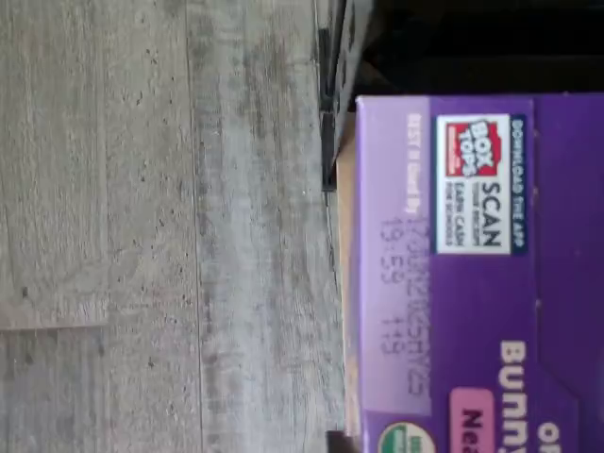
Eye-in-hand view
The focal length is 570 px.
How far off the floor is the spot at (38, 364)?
about 0.0 cm
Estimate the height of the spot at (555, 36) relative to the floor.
about 13.5 cm
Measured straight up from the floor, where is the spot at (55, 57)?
about 0.0 cm
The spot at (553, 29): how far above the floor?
about 13.7 cm
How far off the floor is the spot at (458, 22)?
about 14.2 cm
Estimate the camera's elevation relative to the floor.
about 37.4 cm
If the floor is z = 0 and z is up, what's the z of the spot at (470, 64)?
about 12.7 cm
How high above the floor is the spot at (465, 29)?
about 13.9 cm
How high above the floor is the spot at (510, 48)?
about 13.1 cm
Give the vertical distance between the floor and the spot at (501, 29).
about 13.7 cm
